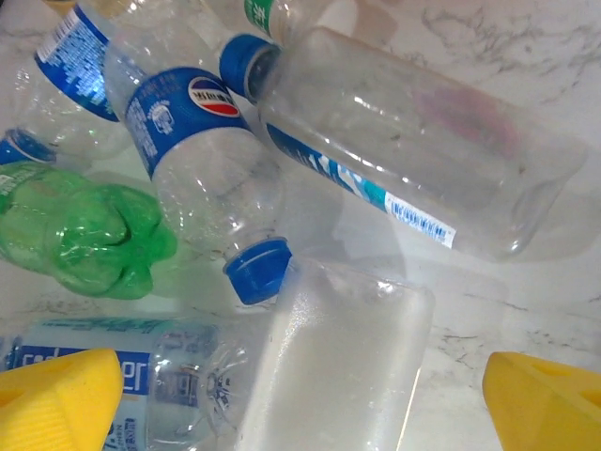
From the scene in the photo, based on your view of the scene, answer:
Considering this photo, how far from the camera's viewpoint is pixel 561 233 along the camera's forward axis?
0.513 feet

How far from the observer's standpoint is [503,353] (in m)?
0.087

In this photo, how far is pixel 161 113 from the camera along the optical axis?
167 mm

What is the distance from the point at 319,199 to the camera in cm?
19.6

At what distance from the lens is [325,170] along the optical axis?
6.05 inches

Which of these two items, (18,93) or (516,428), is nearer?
(516,428)

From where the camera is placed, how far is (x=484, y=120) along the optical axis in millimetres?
126

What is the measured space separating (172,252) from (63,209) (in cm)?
5.8

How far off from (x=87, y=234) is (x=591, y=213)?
222 mm

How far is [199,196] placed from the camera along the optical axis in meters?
0.160

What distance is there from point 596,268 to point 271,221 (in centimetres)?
13.7

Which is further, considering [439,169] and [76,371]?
[439,169]

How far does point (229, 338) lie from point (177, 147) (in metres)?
0.091

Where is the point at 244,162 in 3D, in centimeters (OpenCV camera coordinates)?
(-2.4, -2.9, 16.1)

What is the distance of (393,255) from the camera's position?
0.582ft

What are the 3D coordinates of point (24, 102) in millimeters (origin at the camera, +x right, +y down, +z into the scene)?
(-168, -77, 223)

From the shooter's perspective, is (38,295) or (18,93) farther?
(38,295)
